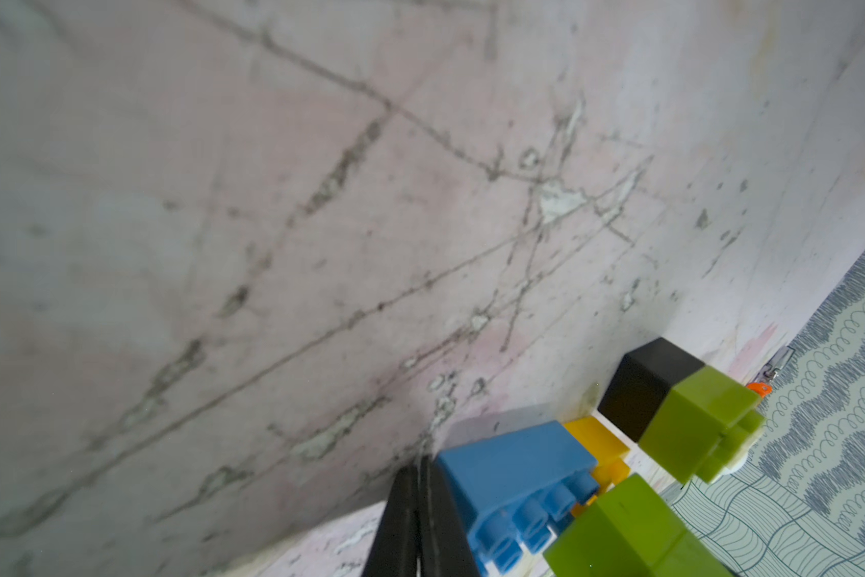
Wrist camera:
how far between the green brick near x=706, y=418 and the blue brick near x=518, y=475
(Unit: centimeters)
7.6
Find the depth of the green brick near x=706, y=418. (Unit: centimeters)
12.1
Longest visible extent of the green brick near x=706, y=418, in centimeters?
4.2
